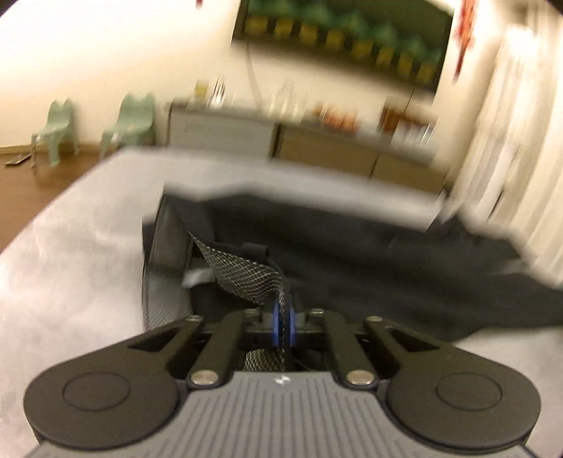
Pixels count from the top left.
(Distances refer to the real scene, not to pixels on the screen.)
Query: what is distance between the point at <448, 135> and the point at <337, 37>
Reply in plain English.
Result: Looks like 1.12 meters.
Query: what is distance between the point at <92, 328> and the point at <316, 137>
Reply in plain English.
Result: Looks like 1.35 meters.
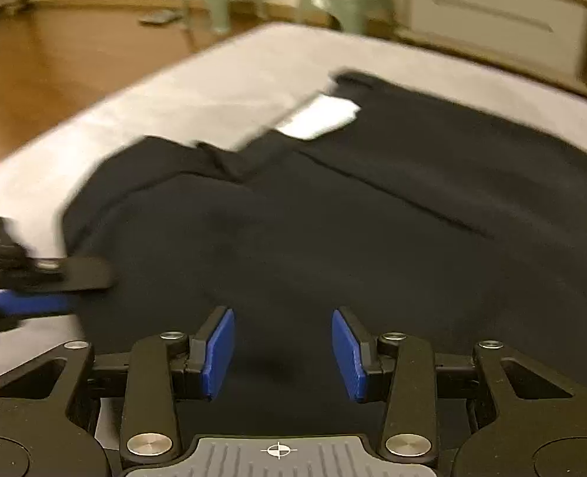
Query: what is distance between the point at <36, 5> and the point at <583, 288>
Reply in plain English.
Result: Looks like 5.21 meters.
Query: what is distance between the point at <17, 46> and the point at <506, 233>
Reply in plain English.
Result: Looks like 3.58 meters.
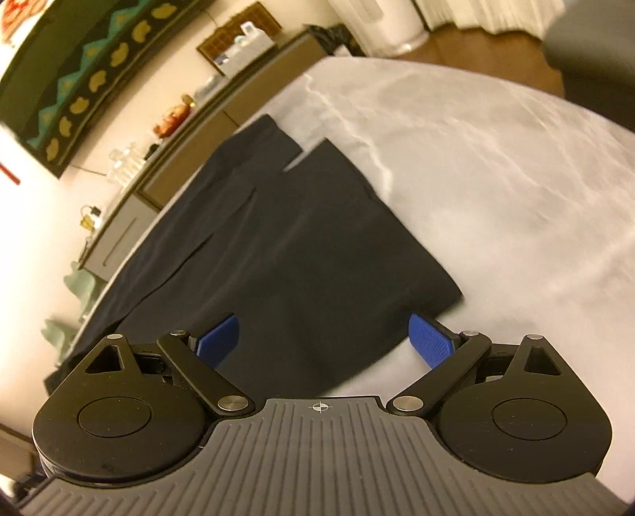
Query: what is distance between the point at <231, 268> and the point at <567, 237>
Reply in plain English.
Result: Looks like 0.29 meters.
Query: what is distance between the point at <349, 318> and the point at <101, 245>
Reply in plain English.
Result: Looks like 1.67 meters.
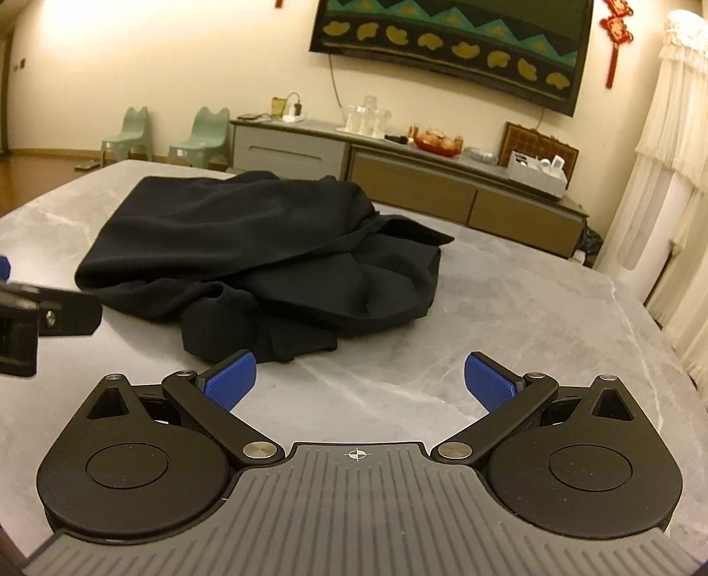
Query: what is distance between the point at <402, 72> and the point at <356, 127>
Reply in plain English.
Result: Looks like 0.43 meters.
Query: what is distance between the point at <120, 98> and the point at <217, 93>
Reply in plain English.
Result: Looks like 1.07 meters.
